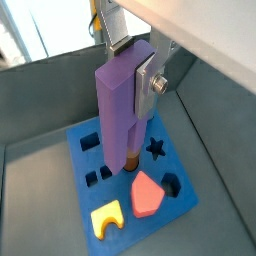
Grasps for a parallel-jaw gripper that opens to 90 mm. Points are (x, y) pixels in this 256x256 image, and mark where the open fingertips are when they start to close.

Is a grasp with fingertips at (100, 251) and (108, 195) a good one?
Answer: Yes

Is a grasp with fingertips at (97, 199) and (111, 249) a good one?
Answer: Yes

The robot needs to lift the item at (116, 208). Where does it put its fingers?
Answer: [[103, 202], [111, 233]]

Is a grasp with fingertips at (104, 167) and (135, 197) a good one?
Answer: No

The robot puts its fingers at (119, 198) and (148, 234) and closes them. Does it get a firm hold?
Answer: No

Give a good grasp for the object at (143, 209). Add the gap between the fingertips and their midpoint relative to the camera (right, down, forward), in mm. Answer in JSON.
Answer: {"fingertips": [[125, 186], [161, 215]], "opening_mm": 77, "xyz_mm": [35, 104, 297]}

